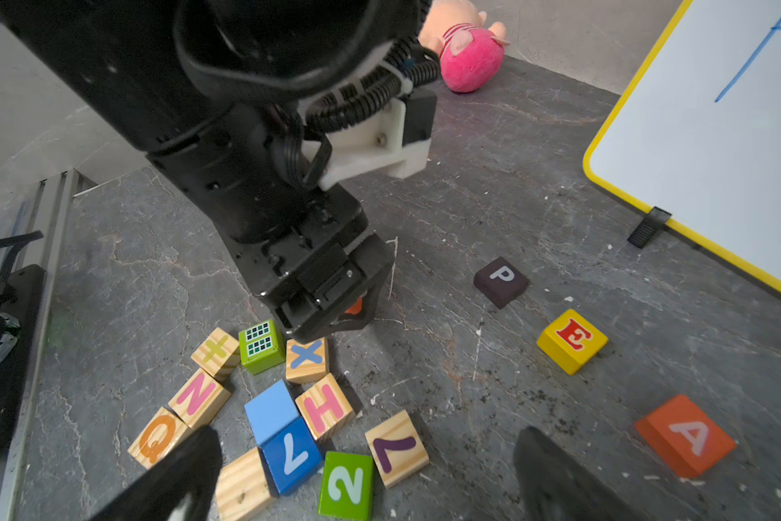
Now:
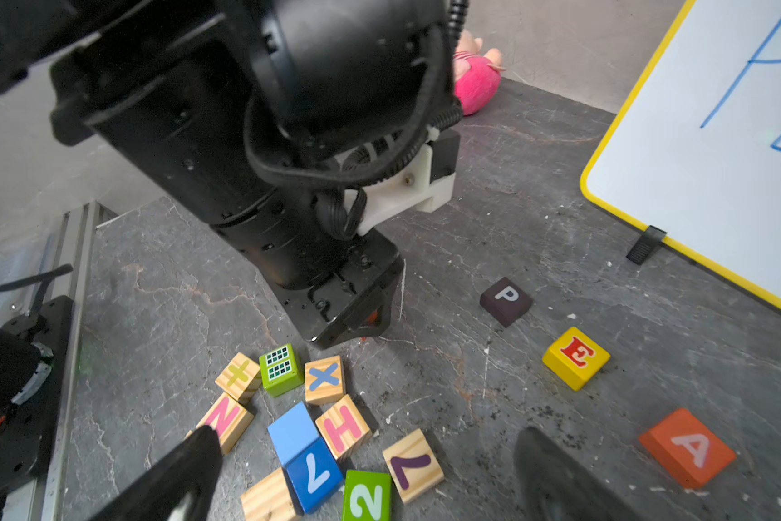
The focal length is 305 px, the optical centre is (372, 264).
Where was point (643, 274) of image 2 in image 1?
[644, 258]
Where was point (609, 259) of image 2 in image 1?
[610, 242]
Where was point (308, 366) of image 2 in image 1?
[290, 343]
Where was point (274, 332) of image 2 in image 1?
[256, 308]
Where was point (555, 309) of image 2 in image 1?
[551, 291]
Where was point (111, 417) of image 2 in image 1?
[79, 391]
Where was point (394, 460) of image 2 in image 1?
[376, 442]
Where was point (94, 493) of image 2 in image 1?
[57, 470]
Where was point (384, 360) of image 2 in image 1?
[371, 340]
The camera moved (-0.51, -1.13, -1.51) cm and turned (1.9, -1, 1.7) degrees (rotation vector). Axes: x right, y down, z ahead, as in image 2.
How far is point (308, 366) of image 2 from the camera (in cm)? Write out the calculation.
Same point in image 1: (290, 343)
Lens distortion: small
Corrected for the turn = (290, 343) rotated by (-1.9, 1, -1.7) degrees = (297, 356)
Shift in x = 297 − 308 = -11 px
Pixels from centre = 297 − 372 = -75 px
Depth = (focal length × move right − pixels from centre × move ahead) ÷ shift = (305 × (-0.51) − (-75) × (-1.51)) ÷ (-11) = (-155.55 − 113.25) ÷ (-11) = -268.8 ÷ (-11) = 24.4 cm
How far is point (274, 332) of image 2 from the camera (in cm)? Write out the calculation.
Same point in image 1: (256, 308)
Lens distortion: small
Corrected for the turn = (256, 308) rotated by (-1.9, 1, -1.7) degrees = (263, 321)
Shift in x = 263 − 274 = -11 px
Pixels from centre = 263 − 372 = -109 px
Depth = (focal length × move right − pixels from centre × move ahead) ÷ shift = (305 × (-0.51) − (-109) × (-1.51)) ÷ (-11) = (-155.55 − 164.59) ÷ (-11) = -320.14 ÷ (-11) = 29.1 cm
